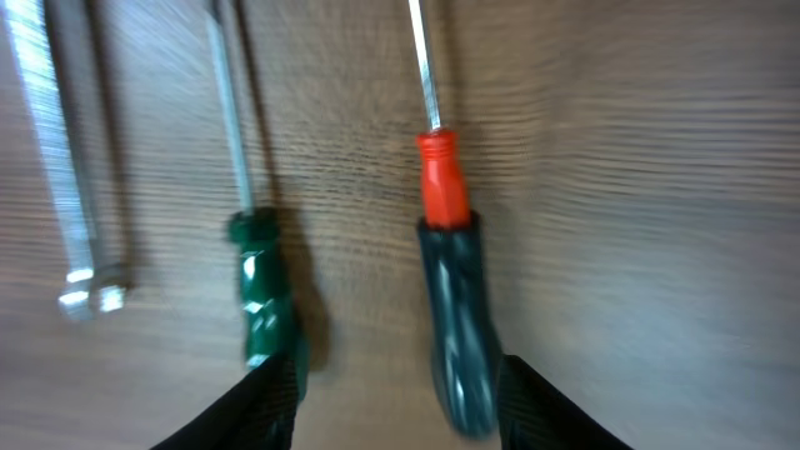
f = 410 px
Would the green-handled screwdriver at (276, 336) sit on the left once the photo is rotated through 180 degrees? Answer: No.
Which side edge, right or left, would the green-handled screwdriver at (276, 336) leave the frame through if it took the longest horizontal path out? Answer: Right.
